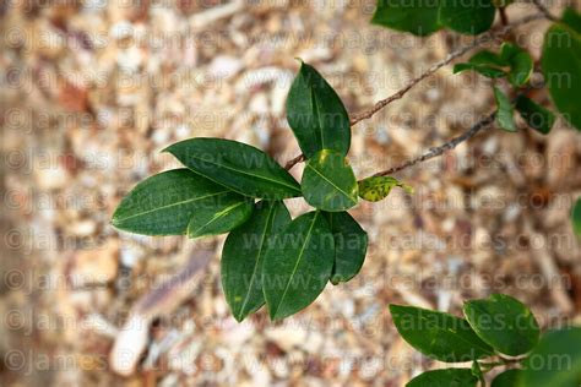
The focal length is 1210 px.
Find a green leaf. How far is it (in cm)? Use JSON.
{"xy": [237, 167], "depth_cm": 43.8}
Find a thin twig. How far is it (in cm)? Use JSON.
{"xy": [432, 71], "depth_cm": 48.2}
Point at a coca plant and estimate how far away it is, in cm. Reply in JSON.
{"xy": [262, 208], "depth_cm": 44.9}
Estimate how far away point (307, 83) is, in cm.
45.5
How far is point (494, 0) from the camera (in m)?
0.495
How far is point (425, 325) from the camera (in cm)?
45.0
